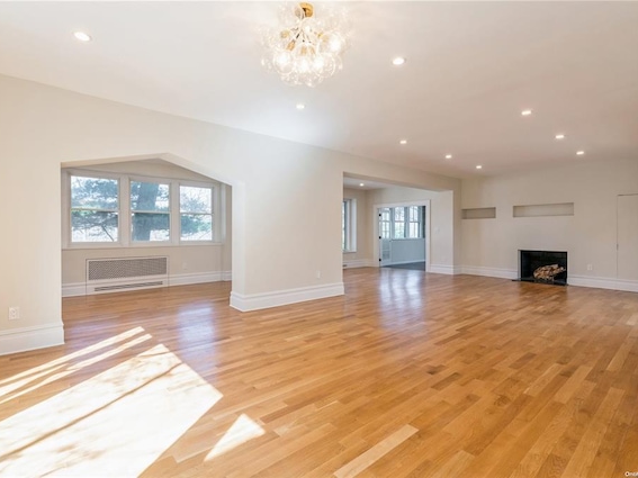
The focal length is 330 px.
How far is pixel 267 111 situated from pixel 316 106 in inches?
24.6

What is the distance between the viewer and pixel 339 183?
19.4 ft

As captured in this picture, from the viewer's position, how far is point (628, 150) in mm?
5982

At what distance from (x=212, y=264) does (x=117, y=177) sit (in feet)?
8.80

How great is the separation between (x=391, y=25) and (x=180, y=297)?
5156 millimetres

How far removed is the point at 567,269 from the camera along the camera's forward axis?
24.6 ft

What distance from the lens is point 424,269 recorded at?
10.2 m

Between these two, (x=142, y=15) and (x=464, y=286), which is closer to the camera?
(x=142, y=15)

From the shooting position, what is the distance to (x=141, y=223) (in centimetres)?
663

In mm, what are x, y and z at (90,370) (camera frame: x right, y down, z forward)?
(-1931, 1111, 2672)

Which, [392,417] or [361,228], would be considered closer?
[392,417]

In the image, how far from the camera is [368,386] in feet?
8.16

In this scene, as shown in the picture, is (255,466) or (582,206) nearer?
(255,466)

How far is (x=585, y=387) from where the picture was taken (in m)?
2.55

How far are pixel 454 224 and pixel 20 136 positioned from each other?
8.84m

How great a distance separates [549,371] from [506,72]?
266 cm

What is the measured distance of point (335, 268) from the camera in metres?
5.94

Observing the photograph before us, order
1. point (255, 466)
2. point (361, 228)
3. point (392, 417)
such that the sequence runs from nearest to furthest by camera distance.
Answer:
point (255, 466) → point (392, 417) → point (361, 228)

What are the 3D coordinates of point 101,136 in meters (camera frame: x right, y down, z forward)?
(-2.38, -1.12, 3.46)

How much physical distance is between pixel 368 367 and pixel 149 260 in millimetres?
5493

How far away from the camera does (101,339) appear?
11.4 ft

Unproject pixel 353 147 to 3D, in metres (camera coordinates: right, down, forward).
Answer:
(0.59, -1.58, 5.68)

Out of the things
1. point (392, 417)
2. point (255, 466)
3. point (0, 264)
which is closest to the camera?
point (255, 466)
